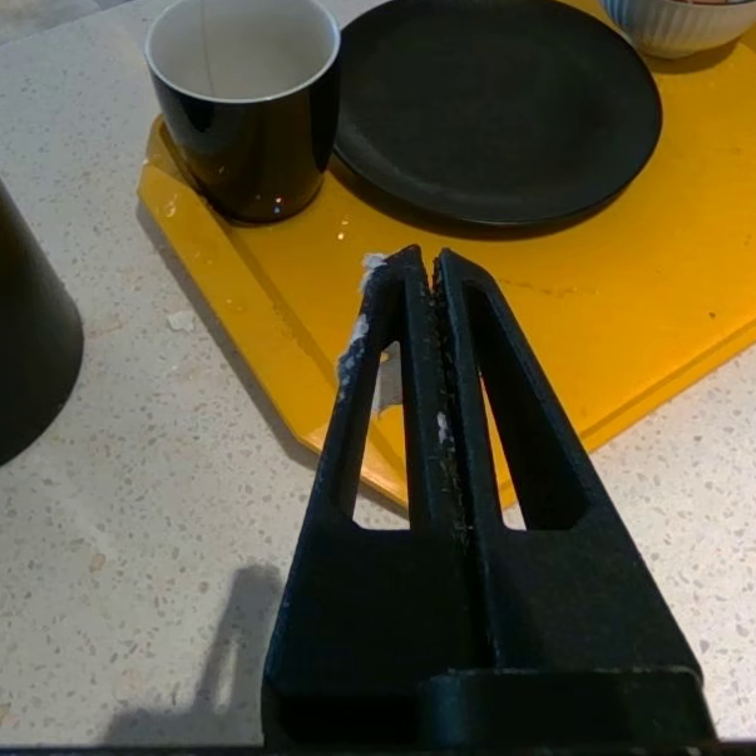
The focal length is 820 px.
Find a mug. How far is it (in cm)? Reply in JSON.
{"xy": [243, 43], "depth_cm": 41.9}
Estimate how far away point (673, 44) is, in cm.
49.6
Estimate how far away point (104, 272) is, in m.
0.42
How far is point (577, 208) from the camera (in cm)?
43.0
